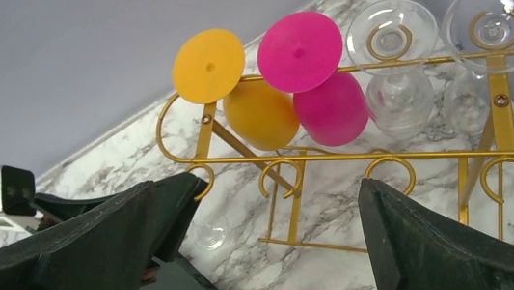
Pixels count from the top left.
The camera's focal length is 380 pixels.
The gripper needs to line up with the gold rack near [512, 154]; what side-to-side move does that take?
6.1 in to the right.

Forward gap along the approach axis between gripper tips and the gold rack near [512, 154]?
2.5 in.

